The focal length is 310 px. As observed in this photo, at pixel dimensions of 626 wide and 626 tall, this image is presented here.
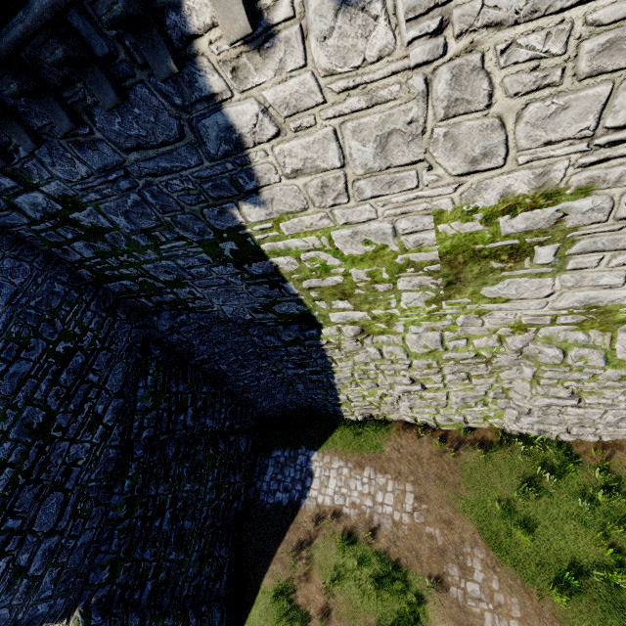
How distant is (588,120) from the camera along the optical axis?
10.9 ft

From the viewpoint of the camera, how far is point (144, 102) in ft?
13.3

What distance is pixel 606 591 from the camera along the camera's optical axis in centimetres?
792

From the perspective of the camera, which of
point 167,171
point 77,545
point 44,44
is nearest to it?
point 44,44

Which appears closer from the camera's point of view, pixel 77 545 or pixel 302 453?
pixel 77 545

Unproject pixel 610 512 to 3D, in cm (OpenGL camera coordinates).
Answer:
(807, -540, -848)

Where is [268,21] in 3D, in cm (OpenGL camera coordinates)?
(-44, 289, -310)

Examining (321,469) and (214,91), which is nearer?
(214,91)

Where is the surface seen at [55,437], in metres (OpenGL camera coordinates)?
(-6.59, -3.19, -8.01)

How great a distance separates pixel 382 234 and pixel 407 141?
1630 mm

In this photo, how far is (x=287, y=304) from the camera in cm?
802

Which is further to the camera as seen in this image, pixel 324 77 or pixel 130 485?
pixel 130 485

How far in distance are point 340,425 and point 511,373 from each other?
6.73m

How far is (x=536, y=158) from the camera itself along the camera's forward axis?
12.4ft

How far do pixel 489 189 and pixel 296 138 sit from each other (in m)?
2.67

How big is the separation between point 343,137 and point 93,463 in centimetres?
1037

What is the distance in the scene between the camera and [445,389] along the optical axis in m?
9.48

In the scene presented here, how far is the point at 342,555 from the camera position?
34.4ft

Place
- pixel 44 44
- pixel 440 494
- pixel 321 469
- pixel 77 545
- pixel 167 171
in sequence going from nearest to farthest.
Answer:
pixel 44 44
pixel 167 171
pixel 77 545
pixel 440 494
pixel 321 469

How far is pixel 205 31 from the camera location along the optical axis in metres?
3.27

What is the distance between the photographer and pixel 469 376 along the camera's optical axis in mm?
8781

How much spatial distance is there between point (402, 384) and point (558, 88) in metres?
8.06

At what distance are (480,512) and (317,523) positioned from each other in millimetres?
5429
